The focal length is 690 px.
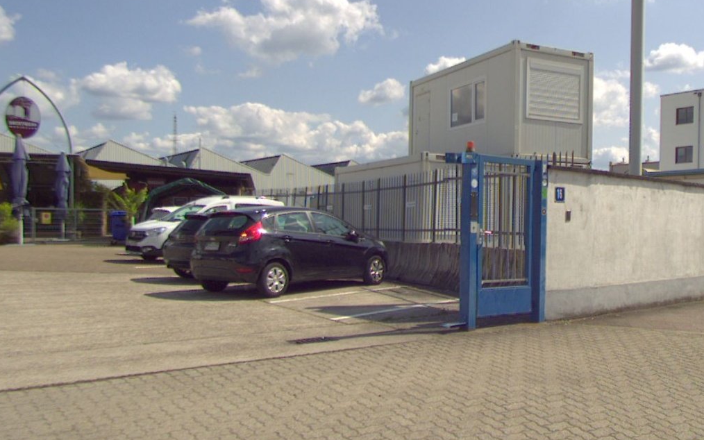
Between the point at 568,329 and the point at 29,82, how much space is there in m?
34.9

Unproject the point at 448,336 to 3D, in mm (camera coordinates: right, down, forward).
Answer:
(1087, 1263, 7623)

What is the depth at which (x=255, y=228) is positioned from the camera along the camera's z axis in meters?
11.4

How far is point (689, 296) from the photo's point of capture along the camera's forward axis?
1110cm

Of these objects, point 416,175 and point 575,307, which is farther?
point 416,175

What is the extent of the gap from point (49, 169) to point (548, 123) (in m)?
33.2

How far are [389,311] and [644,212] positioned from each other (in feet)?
13.9

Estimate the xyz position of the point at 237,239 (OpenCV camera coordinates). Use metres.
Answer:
(-1.75, 0.31, 11.38)

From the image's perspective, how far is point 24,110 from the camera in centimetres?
3706

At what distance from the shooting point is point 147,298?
11.7 m

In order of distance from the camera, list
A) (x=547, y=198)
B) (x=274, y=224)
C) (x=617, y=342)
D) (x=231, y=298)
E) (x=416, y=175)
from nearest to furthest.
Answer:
(x=617, y=342) < (x=547, y=198) < (x=231, y=298) < (x=274, y=224) < (x=416, y=175)

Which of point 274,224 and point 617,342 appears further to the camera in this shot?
point 274,224

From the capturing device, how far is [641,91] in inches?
439

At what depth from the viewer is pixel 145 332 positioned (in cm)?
821

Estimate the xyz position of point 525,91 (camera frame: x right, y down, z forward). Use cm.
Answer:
(419, -298, 1631)

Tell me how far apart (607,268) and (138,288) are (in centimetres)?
829

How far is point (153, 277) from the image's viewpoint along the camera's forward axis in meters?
15.3

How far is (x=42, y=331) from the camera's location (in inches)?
328

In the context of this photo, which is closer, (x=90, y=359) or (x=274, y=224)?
(x=90, y=359)

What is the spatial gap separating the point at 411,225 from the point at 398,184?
102 centimetres

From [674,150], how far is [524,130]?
5256 centimetres

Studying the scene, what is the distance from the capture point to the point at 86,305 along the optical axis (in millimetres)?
10563

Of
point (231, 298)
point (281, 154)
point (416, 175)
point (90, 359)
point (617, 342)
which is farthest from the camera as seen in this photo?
point (281, 154)
